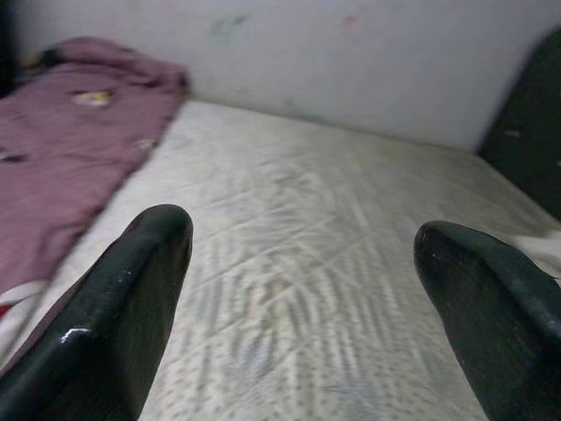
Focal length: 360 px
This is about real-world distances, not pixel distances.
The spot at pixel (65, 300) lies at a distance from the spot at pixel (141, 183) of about 819 millimetres.
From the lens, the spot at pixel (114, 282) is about 64 millimetres away.
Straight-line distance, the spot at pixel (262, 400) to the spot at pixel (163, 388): 128 millimetres.
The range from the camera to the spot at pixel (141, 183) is 825 millimetres.
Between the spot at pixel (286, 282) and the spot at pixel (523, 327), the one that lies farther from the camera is the spot at pixel (286, 282).
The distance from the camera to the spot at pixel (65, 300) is 61 millimetres.
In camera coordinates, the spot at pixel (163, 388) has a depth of 454 millimetres.
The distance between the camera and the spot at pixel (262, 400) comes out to 466 millimetres.
